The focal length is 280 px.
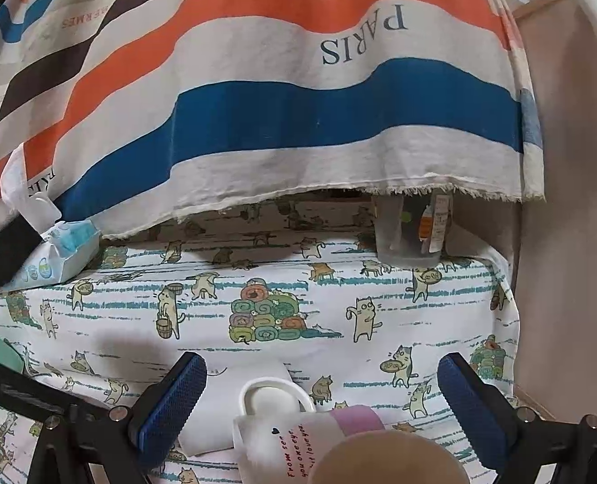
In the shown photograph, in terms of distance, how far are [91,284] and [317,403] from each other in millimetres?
297

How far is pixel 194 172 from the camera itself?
0.214m

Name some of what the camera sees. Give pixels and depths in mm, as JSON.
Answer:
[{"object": "mug", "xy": [277, 457], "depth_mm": 130}]

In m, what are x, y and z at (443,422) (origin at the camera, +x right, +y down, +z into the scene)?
(0.163, 0.204, 0.237)

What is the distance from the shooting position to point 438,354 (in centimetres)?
27.3

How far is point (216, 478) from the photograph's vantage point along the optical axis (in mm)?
164

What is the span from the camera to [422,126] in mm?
191

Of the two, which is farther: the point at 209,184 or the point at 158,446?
the point at 209,184

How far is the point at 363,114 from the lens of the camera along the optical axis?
0.252m

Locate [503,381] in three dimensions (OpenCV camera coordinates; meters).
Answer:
(0.269, 0.178, 0.259)

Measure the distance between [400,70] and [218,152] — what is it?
0.163m

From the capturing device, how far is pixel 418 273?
0.271 meters

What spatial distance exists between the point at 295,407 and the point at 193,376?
14.2cm

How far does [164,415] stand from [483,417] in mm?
102

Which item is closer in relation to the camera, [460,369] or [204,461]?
[460,369]

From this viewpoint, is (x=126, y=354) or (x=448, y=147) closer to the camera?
(x=448, y=147)

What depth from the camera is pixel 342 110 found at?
263mm

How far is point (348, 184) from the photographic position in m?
0.283
